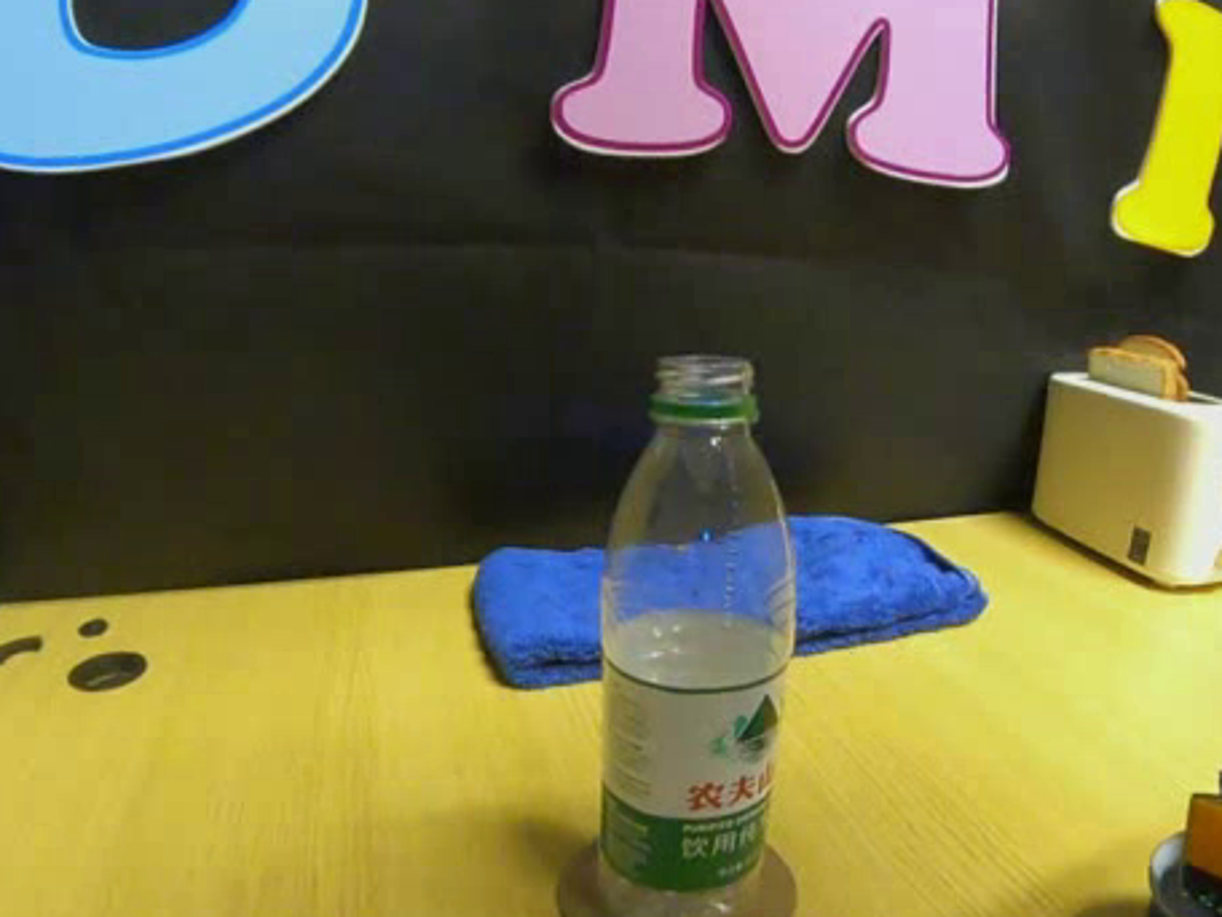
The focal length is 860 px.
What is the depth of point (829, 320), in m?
0.599
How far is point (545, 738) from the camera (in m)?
0.420
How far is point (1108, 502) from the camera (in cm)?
64.0
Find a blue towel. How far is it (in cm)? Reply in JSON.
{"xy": [888, 588], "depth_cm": 54.8}
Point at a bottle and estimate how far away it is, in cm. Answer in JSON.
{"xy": [698, 601], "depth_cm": 23.8}
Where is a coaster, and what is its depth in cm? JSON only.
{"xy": [770, 902], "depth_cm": 29.9}
